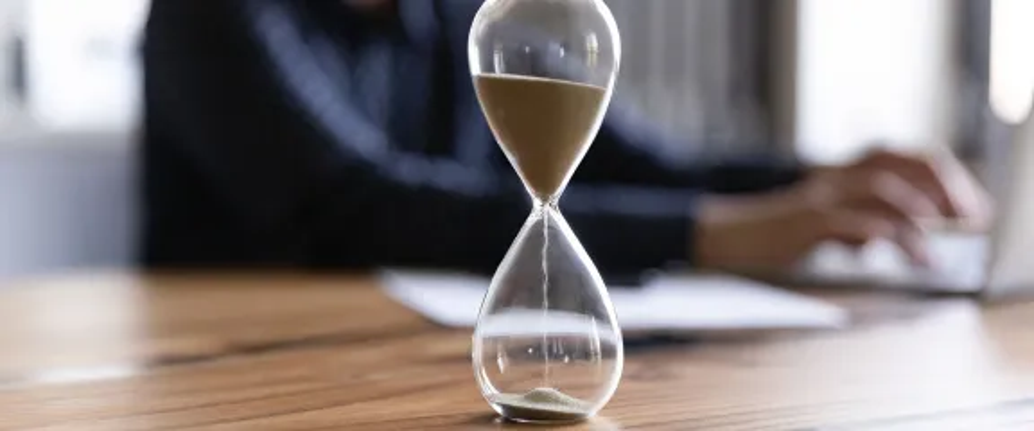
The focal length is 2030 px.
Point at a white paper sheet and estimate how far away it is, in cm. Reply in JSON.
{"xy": [634, 304], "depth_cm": 125.9}
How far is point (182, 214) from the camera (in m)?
1.80
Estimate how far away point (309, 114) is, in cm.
164.8
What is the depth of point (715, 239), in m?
1.57
